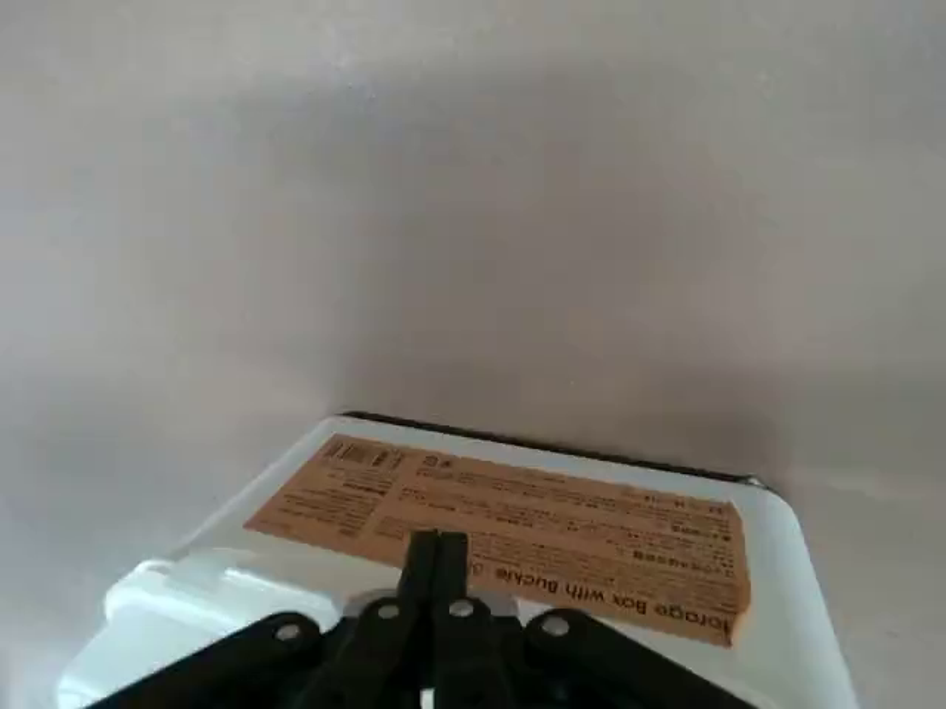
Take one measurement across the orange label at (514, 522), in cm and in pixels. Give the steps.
Actual size ≈ 15.4 cm
Edges: (298, 470), (749, 580)
Size in pixels = sqrt((749 - 298)^2 + (580 - 470)^2) = 464 px
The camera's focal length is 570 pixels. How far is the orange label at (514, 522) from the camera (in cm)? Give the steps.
Distance from the camera = focal length * actual size / size in pixels = 570 * 15.4 / 464 = 18.9 cm
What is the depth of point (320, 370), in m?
0.256
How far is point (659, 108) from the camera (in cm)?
16.9
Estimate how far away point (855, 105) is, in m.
0.154
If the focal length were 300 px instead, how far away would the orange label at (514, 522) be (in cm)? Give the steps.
Distance from the camera = focal length * actual size / size in pixels = 300 * 15.4 / 464 = 10.0 cm
